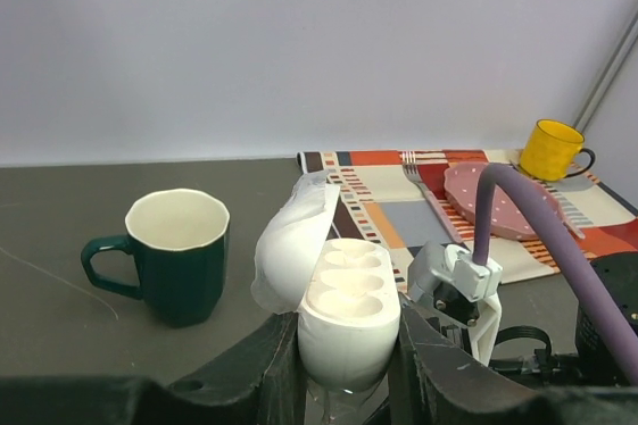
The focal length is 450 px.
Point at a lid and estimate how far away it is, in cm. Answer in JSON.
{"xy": [291, 241], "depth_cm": 9.9}
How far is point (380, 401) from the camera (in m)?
0.408
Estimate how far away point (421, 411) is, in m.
0.066
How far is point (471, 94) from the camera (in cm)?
81.1
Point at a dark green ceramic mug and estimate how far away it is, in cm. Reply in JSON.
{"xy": [177, 227], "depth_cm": 39.7}
